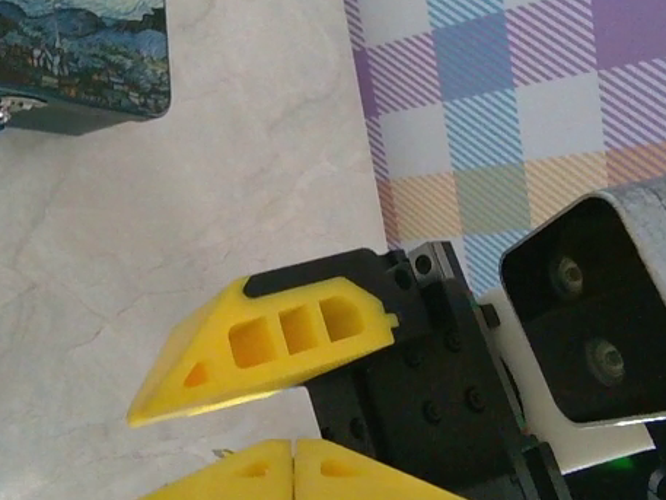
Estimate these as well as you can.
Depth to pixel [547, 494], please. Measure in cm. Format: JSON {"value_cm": 15.2}
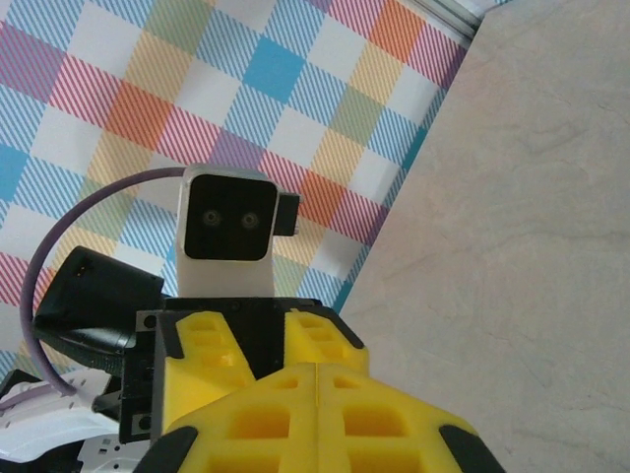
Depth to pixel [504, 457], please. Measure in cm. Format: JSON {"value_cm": 34.7}
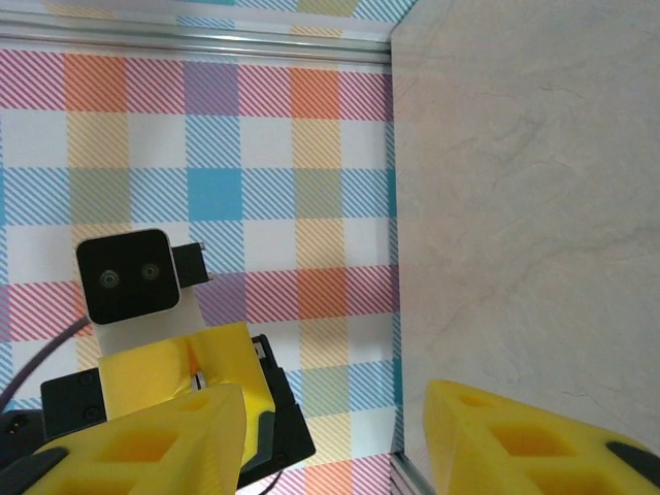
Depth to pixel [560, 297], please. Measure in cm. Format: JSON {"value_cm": 34.4}
